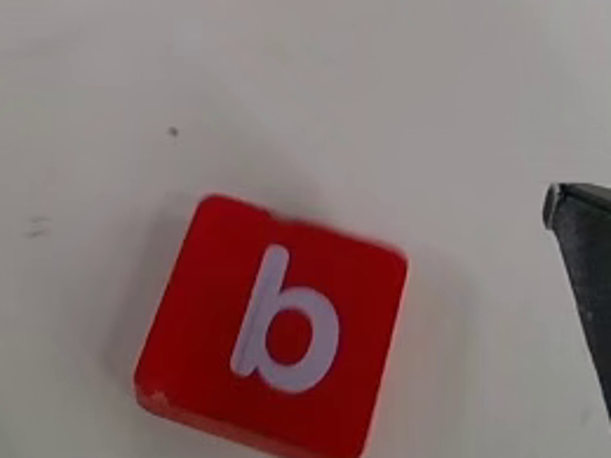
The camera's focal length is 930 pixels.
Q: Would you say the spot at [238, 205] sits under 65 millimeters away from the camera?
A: No.
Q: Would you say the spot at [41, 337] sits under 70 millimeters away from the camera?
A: No.
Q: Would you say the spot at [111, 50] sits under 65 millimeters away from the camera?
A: No.
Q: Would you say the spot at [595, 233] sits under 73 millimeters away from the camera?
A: No.
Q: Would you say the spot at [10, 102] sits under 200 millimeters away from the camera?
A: Yes.
